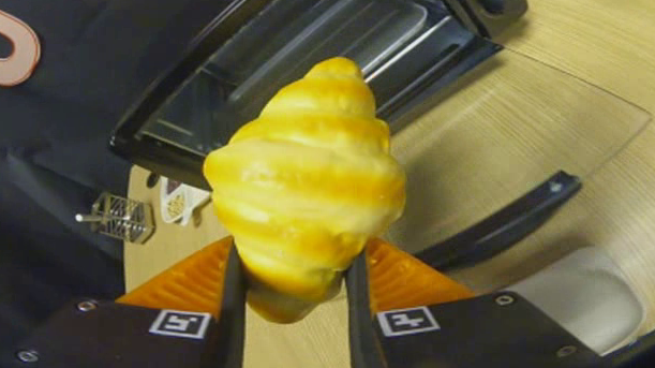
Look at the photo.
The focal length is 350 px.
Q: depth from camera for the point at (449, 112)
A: Looks like 10.8 inches.
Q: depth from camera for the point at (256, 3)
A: Looks like 7.3 inches.
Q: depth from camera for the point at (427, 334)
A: Looks like 2.9 inches.
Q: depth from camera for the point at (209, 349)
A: Looks like 2.8 inches.
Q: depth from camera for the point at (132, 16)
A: Looks like 21.4 inches.
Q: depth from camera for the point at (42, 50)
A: Looks like 20.4 inches.
